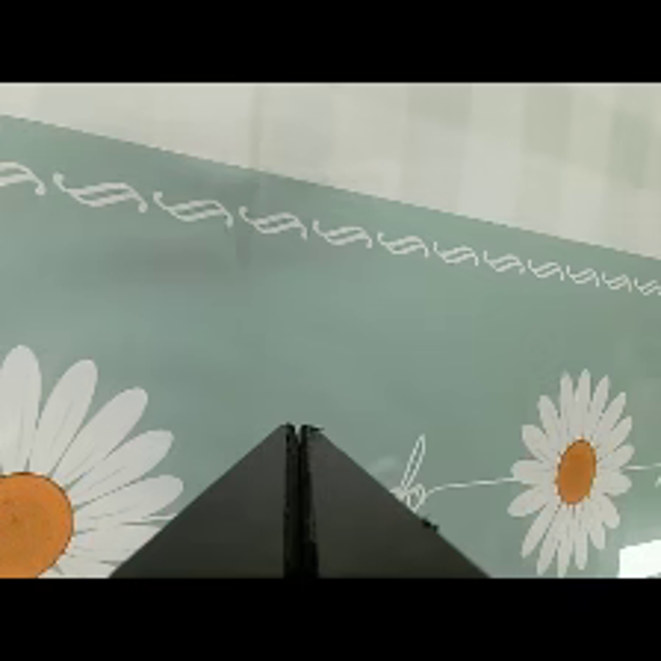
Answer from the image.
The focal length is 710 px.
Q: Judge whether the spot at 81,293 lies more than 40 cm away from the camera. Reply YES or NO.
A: NO
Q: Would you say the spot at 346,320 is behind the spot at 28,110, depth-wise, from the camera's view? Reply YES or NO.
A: YES
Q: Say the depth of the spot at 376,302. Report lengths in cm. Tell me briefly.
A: 31.5 cm from the camera.
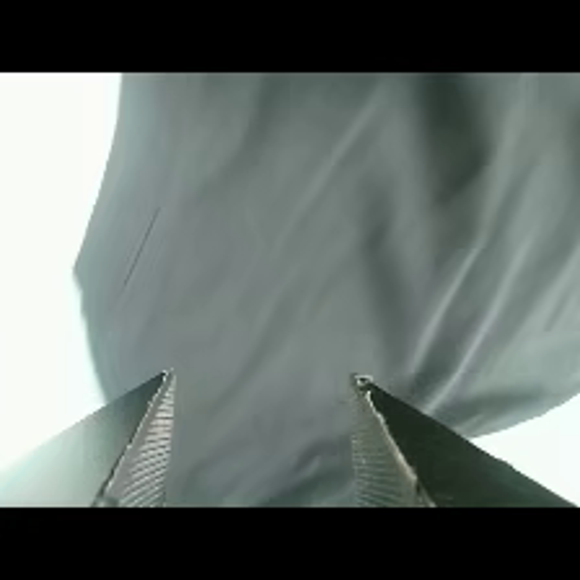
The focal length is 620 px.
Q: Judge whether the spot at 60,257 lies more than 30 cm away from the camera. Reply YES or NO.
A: NO
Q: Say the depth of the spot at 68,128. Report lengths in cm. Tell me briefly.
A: 21.2 cm from the camera.
